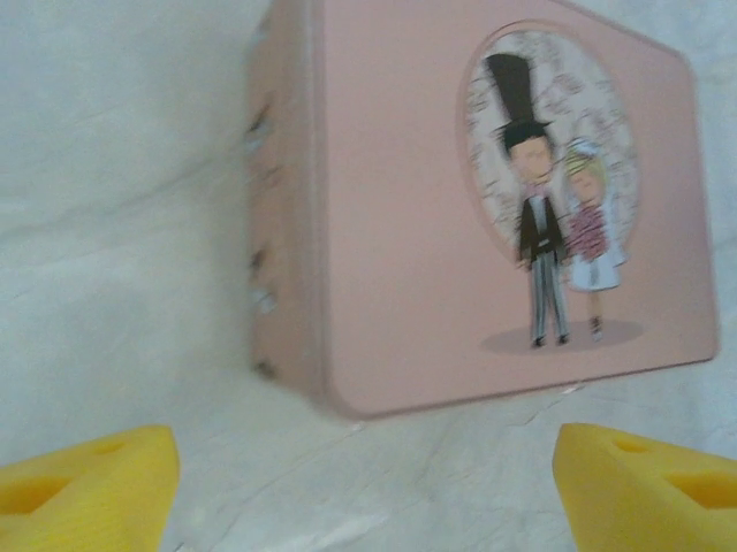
Give me the depth of the tin at column 439, row 230.
16.1 cm

How far does the camera sit from the spot at column 179, row 93?
20.4 cm

How far from the camera would you say the spot at column 635, row 257 is?
21.7 cm

What distance is the spot at column 248, row 346 from the camera at?
21.1 cm

Distance of the spot at column 142, row 258 from camera < 40 cm? Return a boolean.
true

